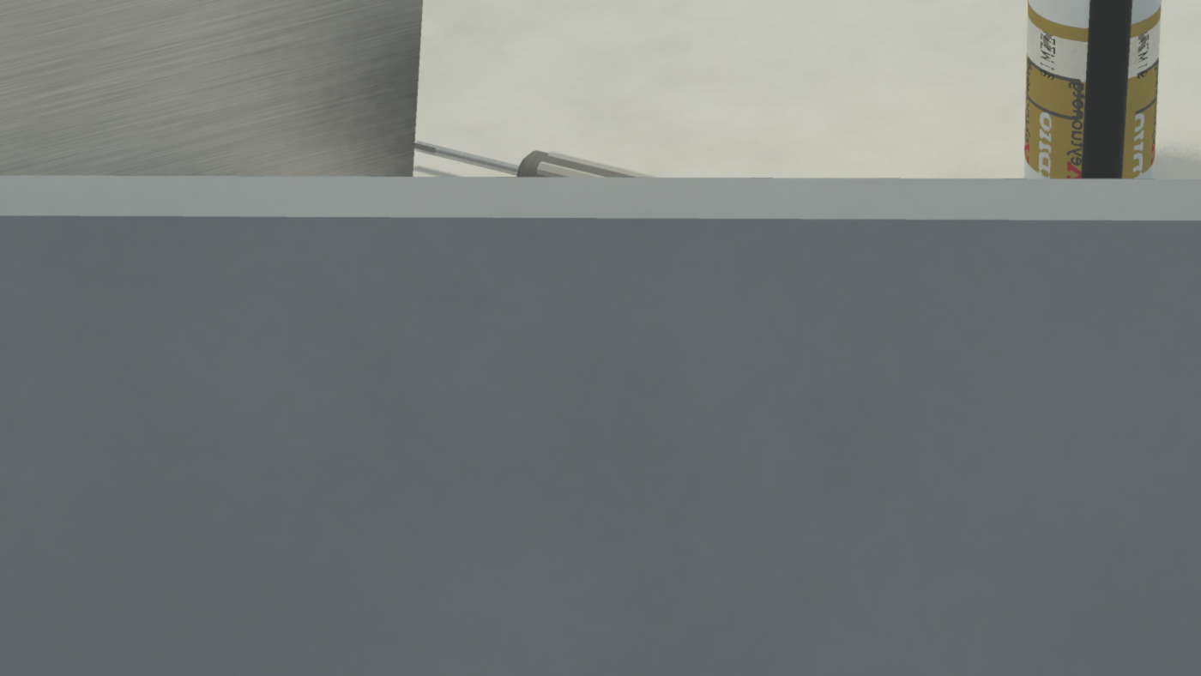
Does point (x=248, y=63) or point (x=450, y=163) sit farther from the camera?
=> point (x=450, y=163)
How far into the scene is point (x=187, y=35), counting from the camera?
=> 1.33 m
What's the distance from my viewpoint to point (x=353, y=8)?
=> 1.35 m
Is point (x=345, y=419) nearer the camera than point (x=522, y=170), or is it the reverse?
=> point (x=345, y=419)
